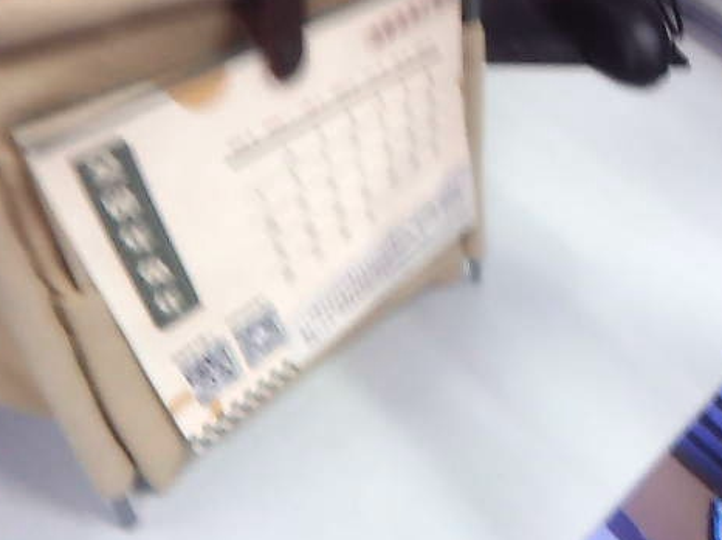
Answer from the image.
**Question:** Does the camera see the black mouse at 631,47 from a shorter distance than the calendar at 253,208?
**Answer:** Nope

